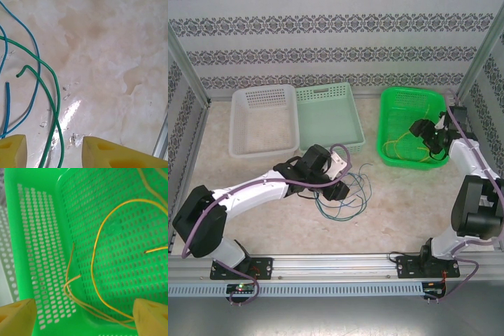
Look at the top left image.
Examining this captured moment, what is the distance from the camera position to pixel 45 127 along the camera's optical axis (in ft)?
0.712

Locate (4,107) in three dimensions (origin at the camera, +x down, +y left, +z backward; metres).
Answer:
(0.023, 0.075, -0.197)

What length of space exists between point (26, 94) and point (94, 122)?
0.279 feet

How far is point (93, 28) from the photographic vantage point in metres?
0.269

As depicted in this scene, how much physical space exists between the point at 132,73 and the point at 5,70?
165mm

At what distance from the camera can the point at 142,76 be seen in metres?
0.302

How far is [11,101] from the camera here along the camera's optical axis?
0.202 metres

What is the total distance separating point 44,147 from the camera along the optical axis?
0.701 feet

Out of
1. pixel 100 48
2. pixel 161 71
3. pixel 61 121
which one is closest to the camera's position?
pixel 61 121

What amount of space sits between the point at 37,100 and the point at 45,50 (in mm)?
54

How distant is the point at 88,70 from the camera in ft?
0.839

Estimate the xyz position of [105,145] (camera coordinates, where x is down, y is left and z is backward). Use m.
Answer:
(0.023, -0.008, -0.084)

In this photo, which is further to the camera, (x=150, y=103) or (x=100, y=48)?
(x=150, y=103)

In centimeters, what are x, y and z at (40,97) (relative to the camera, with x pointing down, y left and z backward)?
(1.4, 4.4, -21.9)

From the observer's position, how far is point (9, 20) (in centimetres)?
21.1

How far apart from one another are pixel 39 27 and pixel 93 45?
7.2 centimetres

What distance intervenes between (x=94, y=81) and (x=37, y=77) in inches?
2.85

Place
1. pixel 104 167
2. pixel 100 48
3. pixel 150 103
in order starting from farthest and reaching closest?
pixel 150 103 > pixel 100 48 > pixel 104 167

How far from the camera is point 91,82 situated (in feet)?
0.837

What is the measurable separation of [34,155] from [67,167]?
3.8cm

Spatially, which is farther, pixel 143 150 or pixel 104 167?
pixel 143 150

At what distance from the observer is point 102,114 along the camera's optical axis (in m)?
0.257
